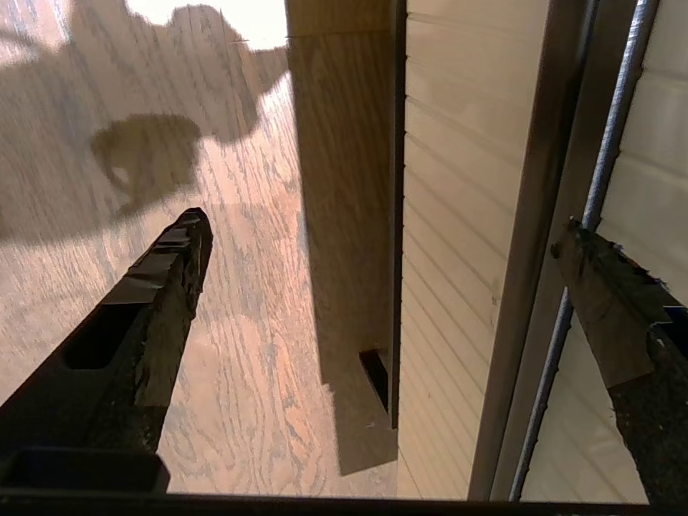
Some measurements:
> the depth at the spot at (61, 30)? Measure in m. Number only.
0.304
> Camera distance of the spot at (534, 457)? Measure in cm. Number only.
19.3
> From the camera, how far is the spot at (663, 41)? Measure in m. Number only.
0.106
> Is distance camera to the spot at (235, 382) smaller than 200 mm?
No
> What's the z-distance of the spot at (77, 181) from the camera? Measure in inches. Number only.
13.9
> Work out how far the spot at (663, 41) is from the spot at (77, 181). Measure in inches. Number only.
14.6
